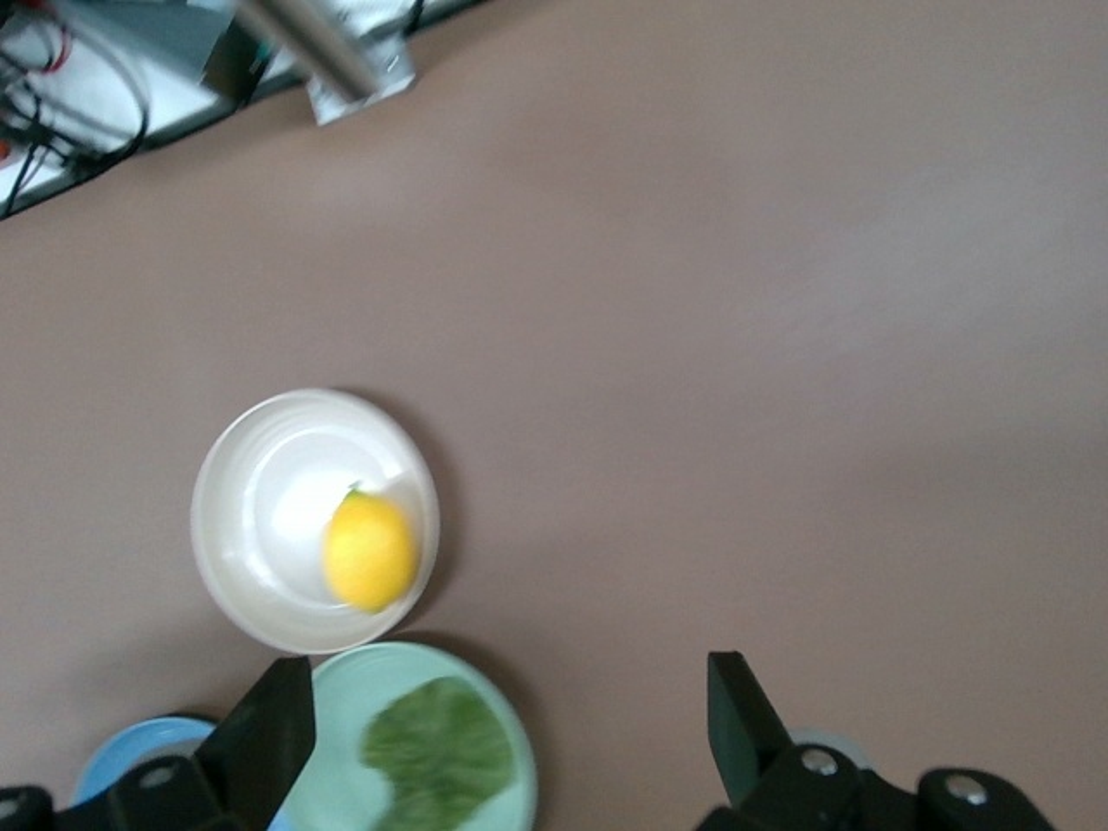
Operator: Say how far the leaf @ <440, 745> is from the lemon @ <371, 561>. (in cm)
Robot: 16.1 cm
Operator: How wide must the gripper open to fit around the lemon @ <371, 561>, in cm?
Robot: 6.7 cm
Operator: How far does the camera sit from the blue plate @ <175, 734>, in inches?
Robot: 21.1 in
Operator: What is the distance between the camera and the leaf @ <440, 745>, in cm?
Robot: 50.1 cm
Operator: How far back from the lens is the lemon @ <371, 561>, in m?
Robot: 0.454 m
